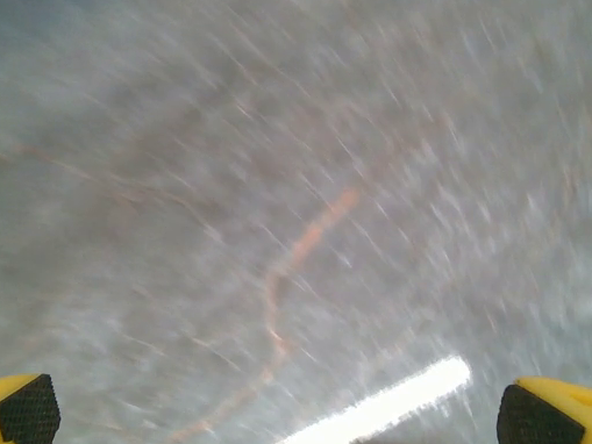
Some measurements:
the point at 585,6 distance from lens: 346 millimeters
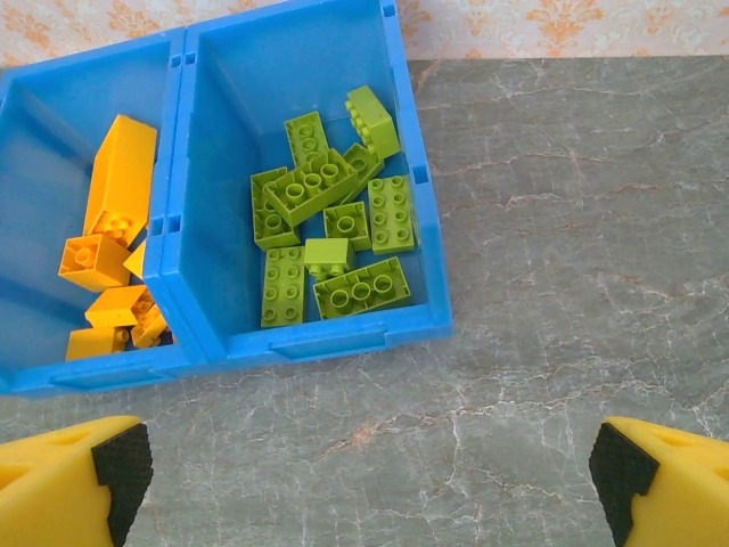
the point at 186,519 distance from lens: 294 millimeters
